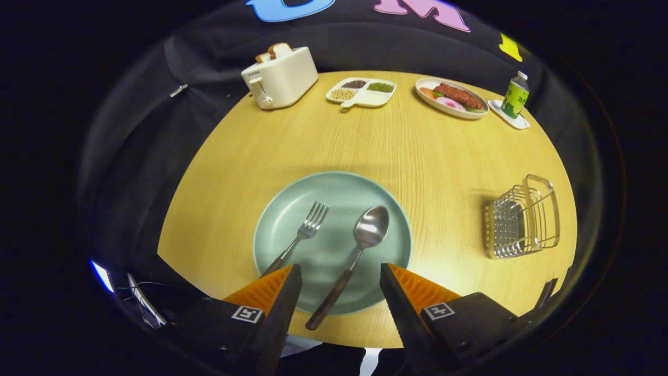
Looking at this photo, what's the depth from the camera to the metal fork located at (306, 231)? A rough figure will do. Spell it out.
Nine inches
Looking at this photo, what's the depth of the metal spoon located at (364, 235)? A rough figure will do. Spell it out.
Eight inches
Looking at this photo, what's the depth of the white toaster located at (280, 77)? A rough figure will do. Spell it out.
Thirteen inches
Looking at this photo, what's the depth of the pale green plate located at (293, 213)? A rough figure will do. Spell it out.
Ten inches
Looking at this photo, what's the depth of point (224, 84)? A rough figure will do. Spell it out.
Twenty-five inches
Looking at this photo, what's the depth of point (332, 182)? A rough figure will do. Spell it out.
Ten inches
